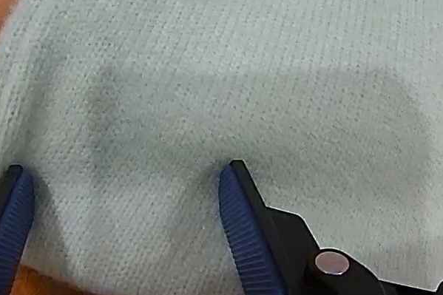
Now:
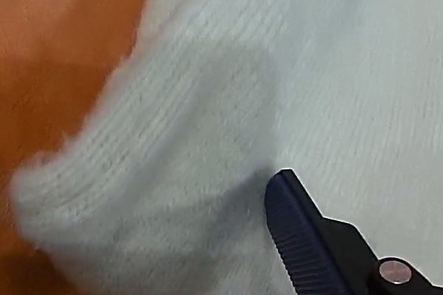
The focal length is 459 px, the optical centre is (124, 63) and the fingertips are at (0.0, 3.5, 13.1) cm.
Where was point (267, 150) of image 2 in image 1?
[144, 100]
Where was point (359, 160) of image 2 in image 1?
[288, 75]
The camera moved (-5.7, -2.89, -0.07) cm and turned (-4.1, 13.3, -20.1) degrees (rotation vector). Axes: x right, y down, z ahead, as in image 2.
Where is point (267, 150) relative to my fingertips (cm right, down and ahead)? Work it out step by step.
Same point in image 1: (144, 100)
Lens distortion: small
Without the rotation = (144, 100) rotated by (4.1, -13.3, 20.1) degrees = (30, 54)
Disparity in x = 30 − 267 = -237 px
Pixels from centre = 30 − 124 = -94 px
Depth = (focal length × move right − pixels from centre × move ahead) ÷ disparity = (459 × (-5.7) − (-94) × (-0.07)) ÷ (-237) = (-2616.3 − 6.58) ÷ (-237) = -2622.88 ÷ (-237) = 11.1 cm
Right of the camera ≈ 3.6 cm
Down from the camera ≈ 2.2 cm
Offset = (right, down, depth) − fingertips = (3.6, 2.2, 11.1) − (0.0, 3.5, 13.1) = (3.6, -1.3, -2.0) cm
Between the fingers? maybe
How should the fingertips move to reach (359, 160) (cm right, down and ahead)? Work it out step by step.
Same point in image 1: (288, 75)
Lens distortion: too large to triangulate
Estimated depth ≈ 13.7 cm
Right of the camera ≈ 7.9 cm
Down from the camera ≈ 3.3 cm
Offset = (right, down, depth) − fingertips = (7.9, 3.3, 13.7) − (0.0, 3.5, 13.1) = (7.9, -0.2, 0.6) cm
Between the fingers? no
